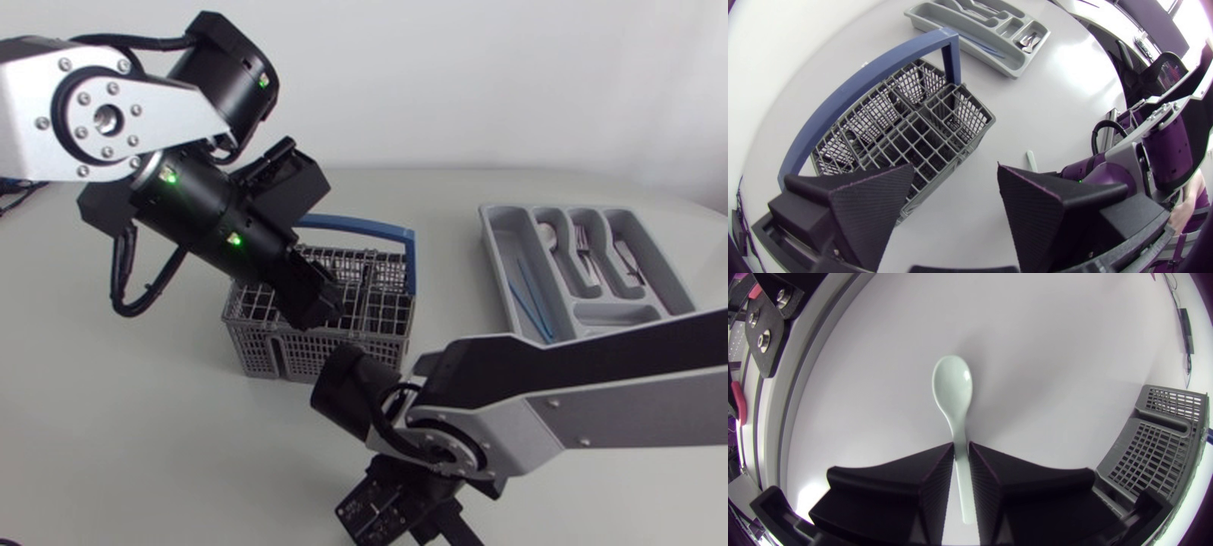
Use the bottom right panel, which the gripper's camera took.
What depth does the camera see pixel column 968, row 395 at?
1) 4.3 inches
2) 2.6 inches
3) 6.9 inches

1

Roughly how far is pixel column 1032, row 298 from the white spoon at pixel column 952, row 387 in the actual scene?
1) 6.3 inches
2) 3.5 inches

2

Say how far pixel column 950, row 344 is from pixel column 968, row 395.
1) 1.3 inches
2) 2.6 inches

1

